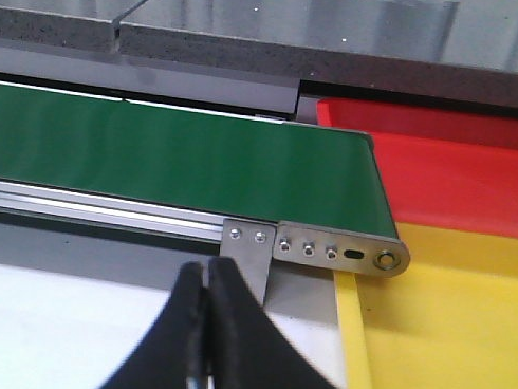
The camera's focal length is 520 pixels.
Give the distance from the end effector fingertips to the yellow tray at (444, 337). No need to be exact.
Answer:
28 cm
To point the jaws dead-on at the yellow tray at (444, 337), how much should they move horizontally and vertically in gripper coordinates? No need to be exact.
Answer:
right: 15 cm, down: 16 cm
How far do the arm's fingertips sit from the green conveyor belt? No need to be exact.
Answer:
27 cm
